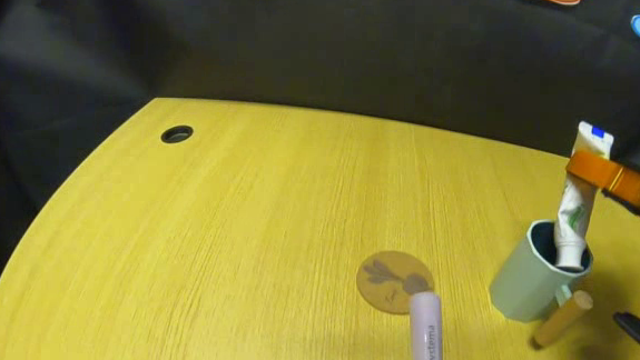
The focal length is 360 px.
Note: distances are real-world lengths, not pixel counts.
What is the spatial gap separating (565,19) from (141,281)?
738 millimetres

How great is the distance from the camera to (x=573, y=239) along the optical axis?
9.36 inches

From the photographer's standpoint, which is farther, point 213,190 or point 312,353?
point 213,190

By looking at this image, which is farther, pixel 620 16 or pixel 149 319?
pixel 620 16

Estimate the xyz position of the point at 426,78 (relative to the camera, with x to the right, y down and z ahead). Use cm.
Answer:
(18.0, -21.5, 60.5)

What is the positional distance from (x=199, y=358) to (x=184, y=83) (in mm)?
574

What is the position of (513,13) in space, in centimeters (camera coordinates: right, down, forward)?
(29.1, -33.9, 48.2)

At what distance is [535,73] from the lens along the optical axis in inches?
21.76

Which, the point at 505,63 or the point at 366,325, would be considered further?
the point at 505,63

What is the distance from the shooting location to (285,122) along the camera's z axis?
1.810ft

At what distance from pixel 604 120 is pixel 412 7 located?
0.498 metres

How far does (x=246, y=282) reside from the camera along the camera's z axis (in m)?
0.307

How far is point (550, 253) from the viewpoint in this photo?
0.928 feet

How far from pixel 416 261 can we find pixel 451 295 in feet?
0.175

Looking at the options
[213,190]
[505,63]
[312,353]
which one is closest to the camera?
[312,353]

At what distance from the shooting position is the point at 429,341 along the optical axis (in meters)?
0.118

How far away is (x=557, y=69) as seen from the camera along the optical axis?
53.5 centimetres

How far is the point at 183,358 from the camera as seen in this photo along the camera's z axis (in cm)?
24.4

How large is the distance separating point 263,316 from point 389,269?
13.3 cm

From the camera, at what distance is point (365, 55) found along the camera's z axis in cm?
58.6

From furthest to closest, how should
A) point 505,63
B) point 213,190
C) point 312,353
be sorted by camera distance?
point 505,63
point 213,190
point 312,353

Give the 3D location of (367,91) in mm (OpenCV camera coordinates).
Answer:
(79, -187, 641)

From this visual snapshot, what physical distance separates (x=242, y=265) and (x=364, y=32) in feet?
1.499
